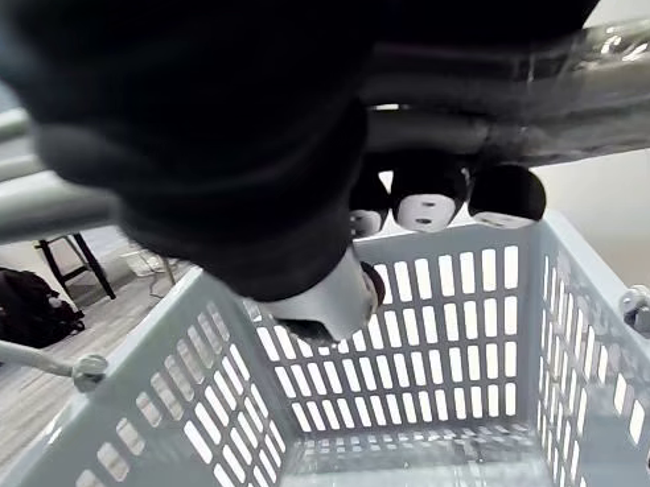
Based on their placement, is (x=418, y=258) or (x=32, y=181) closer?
(x=32, y=181)

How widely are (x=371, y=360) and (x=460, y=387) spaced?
7.7 centimetres

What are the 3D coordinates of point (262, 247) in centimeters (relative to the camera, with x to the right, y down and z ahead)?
(-1.0, 0.1, 6.8)

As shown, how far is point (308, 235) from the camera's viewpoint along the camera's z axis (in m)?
0.07

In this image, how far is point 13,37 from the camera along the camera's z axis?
0.150 ft

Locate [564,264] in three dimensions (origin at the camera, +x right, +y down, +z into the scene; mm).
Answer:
(131, 12, 210)

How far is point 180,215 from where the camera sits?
0.210 ft

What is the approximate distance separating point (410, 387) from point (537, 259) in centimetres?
15.2

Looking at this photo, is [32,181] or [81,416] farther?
[81,416]

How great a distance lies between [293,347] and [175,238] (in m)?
0.28

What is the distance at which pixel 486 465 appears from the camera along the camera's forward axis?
1.017 ft

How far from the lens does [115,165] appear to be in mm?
58

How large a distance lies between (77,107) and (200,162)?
16 millimetres

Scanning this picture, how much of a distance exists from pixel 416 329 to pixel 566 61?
262 millimetres

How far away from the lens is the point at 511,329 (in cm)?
29.8

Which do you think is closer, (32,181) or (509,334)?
(32,181)

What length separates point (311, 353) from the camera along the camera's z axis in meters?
0.34

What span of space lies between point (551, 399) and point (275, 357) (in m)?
0.21

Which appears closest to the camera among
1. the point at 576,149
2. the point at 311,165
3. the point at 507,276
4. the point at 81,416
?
the point at 311,165

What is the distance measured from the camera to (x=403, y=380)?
0.34 meters

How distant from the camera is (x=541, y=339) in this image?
27.6 centimetres

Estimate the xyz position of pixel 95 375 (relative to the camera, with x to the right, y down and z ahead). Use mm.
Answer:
(-110, 63, 200)

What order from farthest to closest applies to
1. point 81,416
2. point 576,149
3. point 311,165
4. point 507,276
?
1. point 507,276
2. point 81,416
3. point 576,149
4. point 311,165
